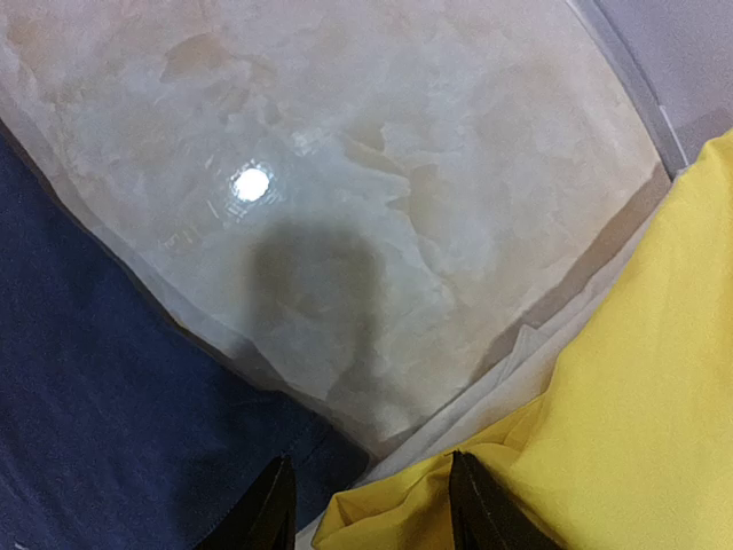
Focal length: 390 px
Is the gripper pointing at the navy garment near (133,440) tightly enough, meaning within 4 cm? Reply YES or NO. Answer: NO
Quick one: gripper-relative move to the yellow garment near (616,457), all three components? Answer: Estimate: 7.7 cm to the right, 0.6 cm down and 0.0 cm forward.
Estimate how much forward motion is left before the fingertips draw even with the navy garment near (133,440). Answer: The navy garment near (133,440) is 0.9 cm ahead.
